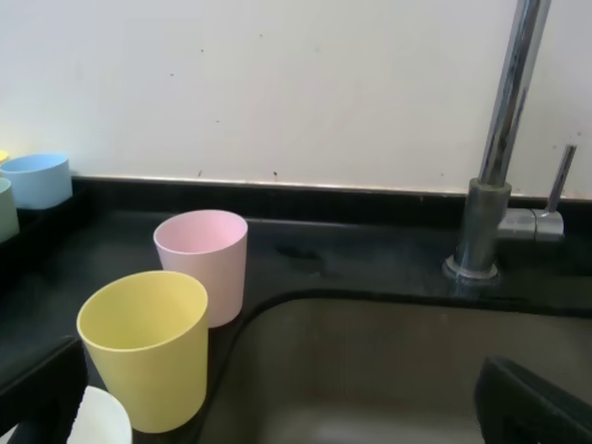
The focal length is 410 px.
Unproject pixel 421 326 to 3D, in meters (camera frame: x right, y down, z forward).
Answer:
(0.111, 0.093, 0.363)

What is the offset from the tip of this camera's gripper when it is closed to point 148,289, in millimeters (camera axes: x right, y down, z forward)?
(-98, 11, 177)

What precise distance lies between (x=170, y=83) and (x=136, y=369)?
36.9 cm

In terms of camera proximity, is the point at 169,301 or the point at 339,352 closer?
the point at 169,301

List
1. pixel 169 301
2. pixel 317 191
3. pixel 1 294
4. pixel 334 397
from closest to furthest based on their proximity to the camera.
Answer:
pixel 169 301
pixel 334 397
pixel 1 294
pixel 317 191

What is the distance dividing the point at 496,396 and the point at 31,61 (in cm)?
59.9

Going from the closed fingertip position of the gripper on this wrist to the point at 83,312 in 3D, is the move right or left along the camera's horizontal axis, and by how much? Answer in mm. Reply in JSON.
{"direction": "left", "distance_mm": 122}

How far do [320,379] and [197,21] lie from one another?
1.294 ft

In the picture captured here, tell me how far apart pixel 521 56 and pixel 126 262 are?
436mm

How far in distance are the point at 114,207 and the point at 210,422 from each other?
0.378 meters

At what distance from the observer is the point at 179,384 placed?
0.234m

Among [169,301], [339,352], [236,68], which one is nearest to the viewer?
[169,301]

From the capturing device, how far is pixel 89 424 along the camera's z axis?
0.169 metres

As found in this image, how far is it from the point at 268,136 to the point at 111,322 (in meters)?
0.309

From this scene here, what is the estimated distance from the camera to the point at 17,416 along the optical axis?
0.070m

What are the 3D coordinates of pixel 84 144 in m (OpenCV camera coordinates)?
(-0.286, -0.104, 0.534)

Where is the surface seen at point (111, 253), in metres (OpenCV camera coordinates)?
(-0.217, 0.037, 0.466)

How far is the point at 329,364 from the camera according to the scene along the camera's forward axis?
13.47 inches

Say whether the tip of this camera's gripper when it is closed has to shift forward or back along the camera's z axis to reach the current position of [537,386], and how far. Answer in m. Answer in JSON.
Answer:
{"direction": "back", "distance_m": 0.017}

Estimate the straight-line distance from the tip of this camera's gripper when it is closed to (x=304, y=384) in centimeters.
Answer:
24.8

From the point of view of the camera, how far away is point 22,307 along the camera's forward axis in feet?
1.239

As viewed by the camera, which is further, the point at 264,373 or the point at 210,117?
the point at 210,117

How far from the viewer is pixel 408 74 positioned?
1.477 ft

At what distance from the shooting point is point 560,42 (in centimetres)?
42.5

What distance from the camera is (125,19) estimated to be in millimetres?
456

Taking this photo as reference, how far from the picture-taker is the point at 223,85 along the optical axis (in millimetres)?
477

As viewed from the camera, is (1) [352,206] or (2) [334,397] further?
(1) [352,206]
